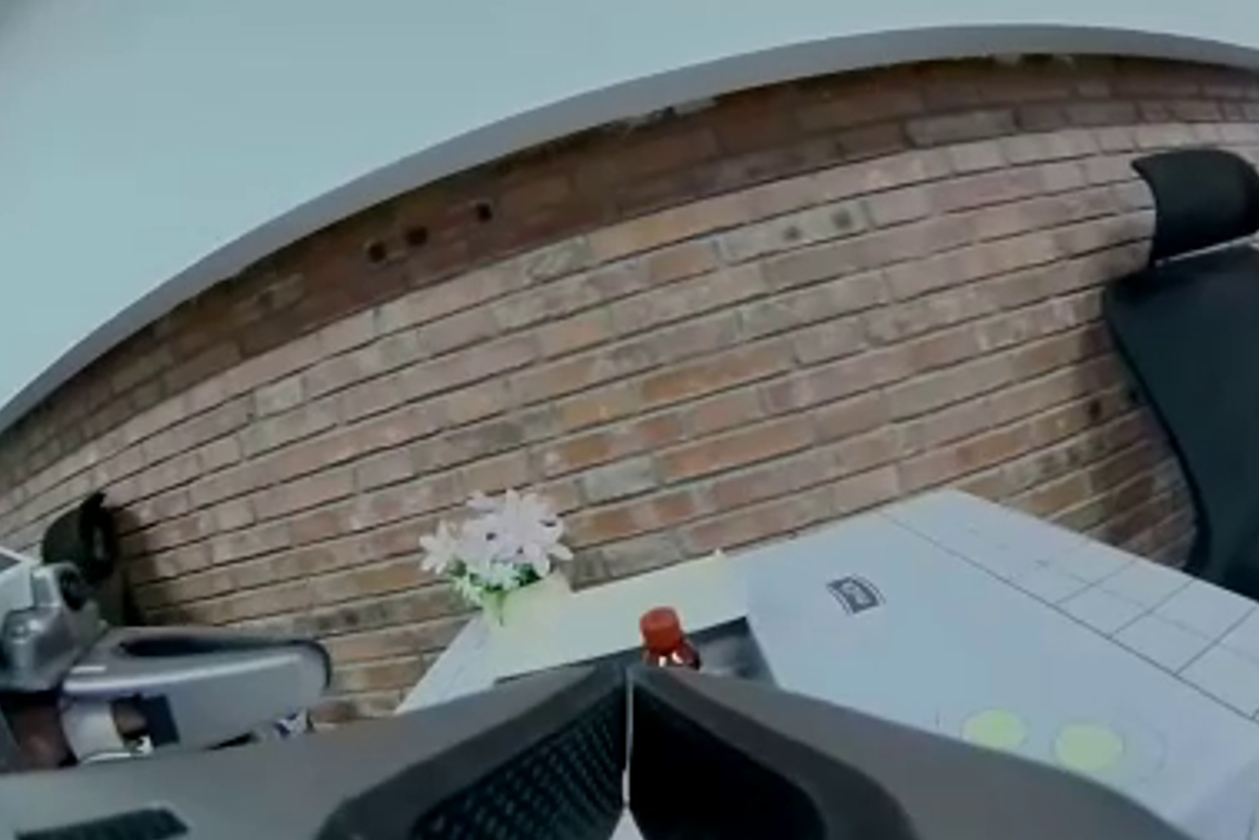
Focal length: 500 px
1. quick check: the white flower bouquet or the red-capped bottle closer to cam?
the red-capped bottle
